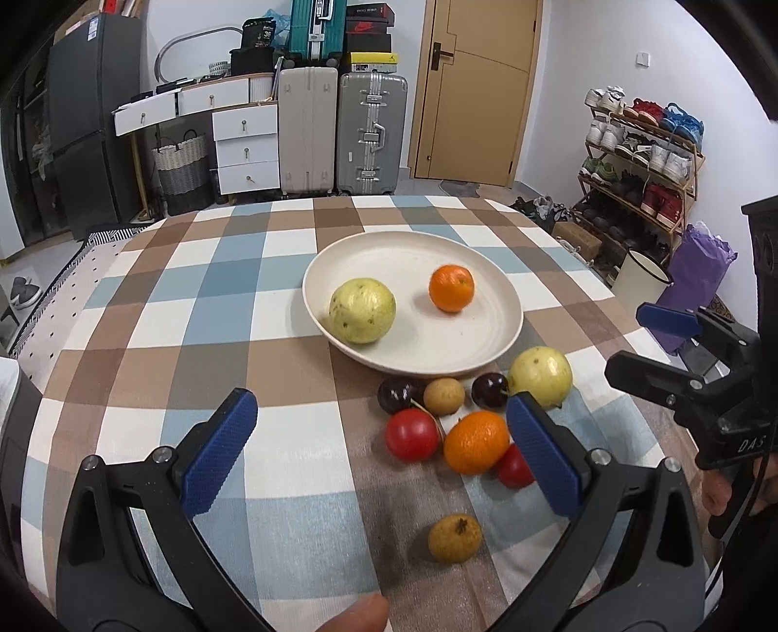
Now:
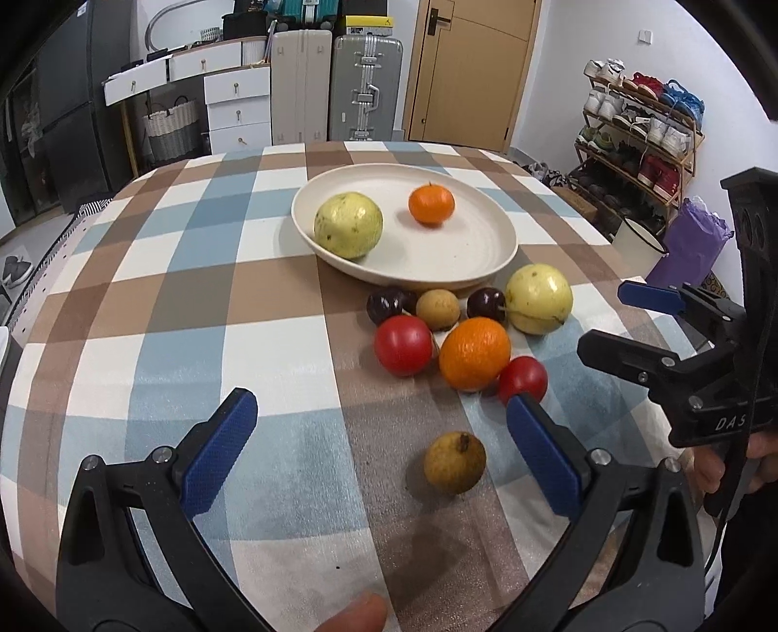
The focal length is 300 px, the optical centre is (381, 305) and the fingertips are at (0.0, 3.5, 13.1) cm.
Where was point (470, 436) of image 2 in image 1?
[468, 519]
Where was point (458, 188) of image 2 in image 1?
[465, 256]
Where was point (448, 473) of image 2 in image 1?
[447, 550]
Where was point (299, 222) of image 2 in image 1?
[309, 300]
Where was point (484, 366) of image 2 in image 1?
[483, 459]
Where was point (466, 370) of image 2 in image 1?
[466, 463]
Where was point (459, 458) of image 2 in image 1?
[457, 539]
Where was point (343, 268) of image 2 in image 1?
[355, 358]
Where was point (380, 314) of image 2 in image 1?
[390, 405]
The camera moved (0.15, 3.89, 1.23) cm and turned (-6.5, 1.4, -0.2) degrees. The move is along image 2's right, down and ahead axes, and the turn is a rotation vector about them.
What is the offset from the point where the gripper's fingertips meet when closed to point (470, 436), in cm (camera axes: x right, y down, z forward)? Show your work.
Same point in image 1: (468, 519)
Lens distortion: too large to triangulate
Depth by eye ≈ 12.5 cm
Right of the camera ≈ 4.2 cm
Down from the camera ≈ 6.1 cm
Offset = (right, down, depth) − fingertips = (4.2, 6.1, 12.5) − (0.0, 3.5, 13.1) = (4.2, 2.6, -0.6) cm
Between the fingers? no
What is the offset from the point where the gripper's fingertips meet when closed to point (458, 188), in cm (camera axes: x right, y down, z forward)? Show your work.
Same point in image 1: (465, 256)
Lens distortion: too large to triangulate
Depth by eye ≈ 31.5 cm
Right of the camera ≈ 8.8 cm
Down from the camera ≈ -13.3 cm
Offset = (right, down, depth) − fingertips = (8.8, -13.3, 31.5) − (0.0, 3.5, 13.1) = (8.8, -16.8, 18.4) cm
Between the fingers? no
